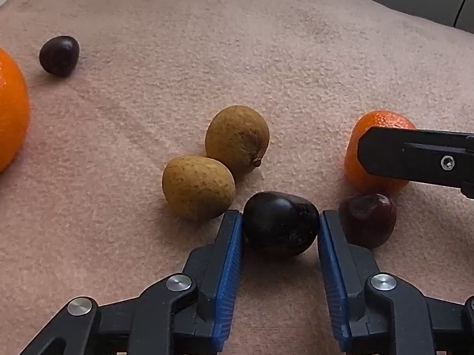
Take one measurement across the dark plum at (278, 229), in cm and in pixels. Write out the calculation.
Physical size ≈ 2.3 cm
Opposite edges: (274, 257), (285, 193)
Size in pixels = √((285 − 274)² + (257 − 193)²) = 65 px
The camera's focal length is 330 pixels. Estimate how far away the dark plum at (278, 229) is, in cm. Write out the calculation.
Distance from the camera = focal length × physical size / size in pixels = 330 × 2.3 / 65 = 11.7 cm
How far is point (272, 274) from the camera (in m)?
0.117
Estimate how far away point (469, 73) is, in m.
0.243
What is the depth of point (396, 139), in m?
0.118
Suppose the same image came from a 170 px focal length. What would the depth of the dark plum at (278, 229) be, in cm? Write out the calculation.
Distance from the camera = focal length × physical size / size in pixels = 170 × 2.3 / 65 = 6.0 cm
